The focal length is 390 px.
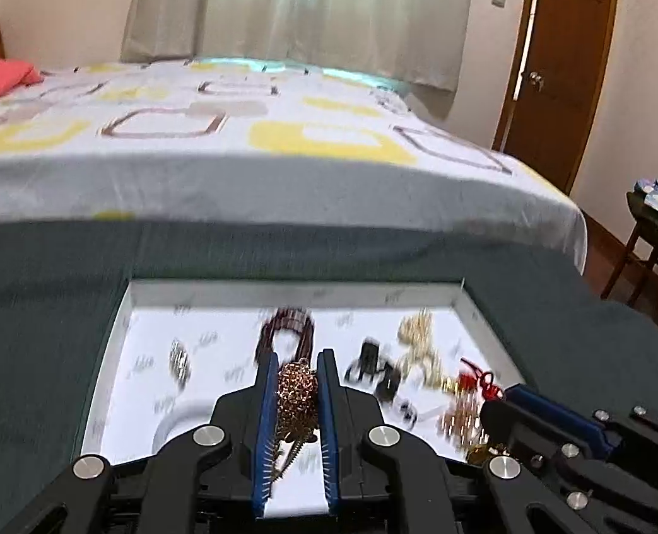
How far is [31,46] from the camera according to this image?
1328 mm

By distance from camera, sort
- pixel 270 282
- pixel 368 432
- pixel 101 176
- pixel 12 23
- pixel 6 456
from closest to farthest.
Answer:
pixel 368 432
pixel 6 456
pixel 270 282
pixel 101 176
pixel 12 23

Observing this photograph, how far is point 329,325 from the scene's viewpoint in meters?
0.348

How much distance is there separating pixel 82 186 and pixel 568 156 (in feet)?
8.998

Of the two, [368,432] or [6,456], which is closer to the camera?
[368,432]

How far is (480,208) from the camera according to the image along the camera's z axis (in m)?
0.592

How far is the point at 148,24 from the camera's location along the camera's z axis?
141.2cm

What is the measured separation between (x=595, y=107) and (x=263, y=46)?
2194mm

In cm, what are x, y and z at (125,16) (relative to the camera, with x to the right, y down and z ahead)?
(-95.8, -122.9, 140.8)

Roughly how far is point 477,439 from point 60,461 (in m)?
0.295

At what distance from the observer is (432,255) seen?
20.42 inches

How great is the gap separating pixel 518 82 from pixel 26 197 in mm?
2331

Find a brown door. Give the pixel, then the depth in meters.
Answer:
(563, 42), 1.746 meters

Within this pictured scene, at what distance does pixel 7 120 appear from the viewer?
628 millimetres

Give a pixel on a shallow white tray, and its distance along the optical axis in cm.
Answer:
[147,301], 32.2 cm

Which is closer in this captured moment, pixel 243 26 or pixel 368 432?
pixel 368 432

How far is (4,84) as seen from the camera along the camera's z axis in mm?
902

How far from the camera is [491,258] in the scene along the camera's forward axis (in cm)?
54.4

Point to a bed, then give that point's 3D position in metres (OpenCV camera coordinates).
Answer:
(172,137), at (-0.247, -0.209, 0.561)

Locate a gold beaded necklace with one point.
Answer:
(296, 395)

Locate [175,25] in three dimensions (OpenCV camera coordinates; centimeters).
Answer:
(-69.1, -112.8, 145.0)
